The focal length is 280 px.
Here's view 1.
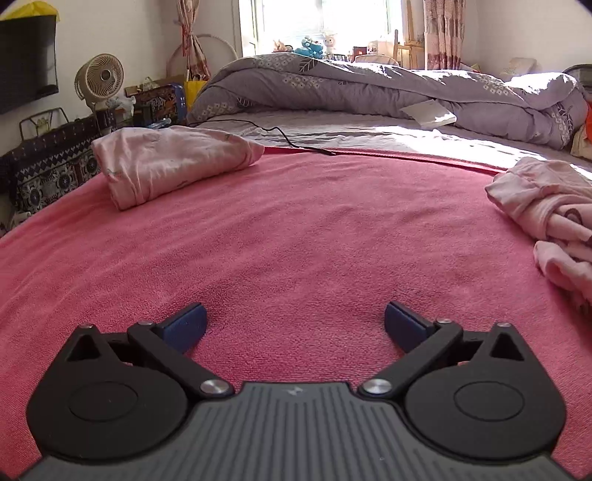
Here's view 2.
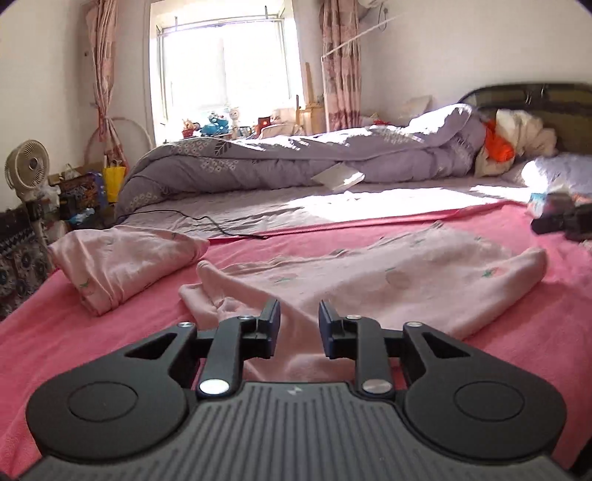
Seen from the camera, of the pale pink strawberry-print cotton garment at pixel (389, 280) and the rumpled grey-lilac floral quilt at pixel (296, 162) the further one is the rumpled grey-lilac floral quilt.
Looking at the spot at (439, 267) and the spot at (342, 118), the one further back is the spot at (342, 118).
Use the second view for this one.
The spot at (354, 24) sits 1972 mm from the camera.
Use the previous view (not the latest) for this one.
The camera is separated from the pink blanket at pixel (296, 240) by 208 mm.
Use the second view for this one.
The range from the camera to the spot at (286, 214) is 684 mm.
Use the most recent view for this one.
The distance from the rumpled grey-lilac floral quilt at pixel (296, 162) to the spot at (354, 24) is 2059 mm.
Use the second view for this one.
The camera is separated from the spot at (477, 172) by 1071 mm.
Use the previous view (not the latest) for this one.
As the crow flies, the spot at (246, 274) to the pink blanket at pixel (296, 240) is 51 mm.
